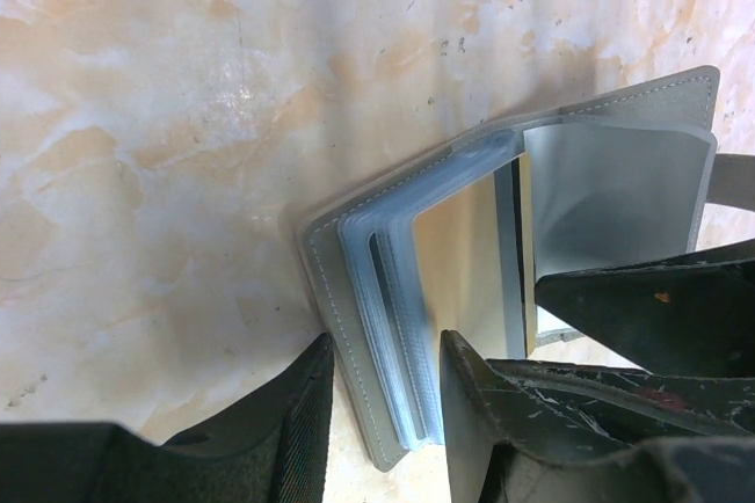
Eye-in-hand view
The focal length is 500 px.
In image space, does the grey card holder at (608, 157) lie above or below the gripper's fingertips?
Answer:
Above.
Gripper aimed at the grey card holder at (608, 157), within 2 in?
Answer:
No.
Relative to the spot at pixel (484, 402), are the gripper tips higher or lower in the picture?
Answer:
Higher.
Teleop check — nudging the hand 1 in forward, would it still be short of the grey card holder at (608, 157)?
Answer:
Yes.
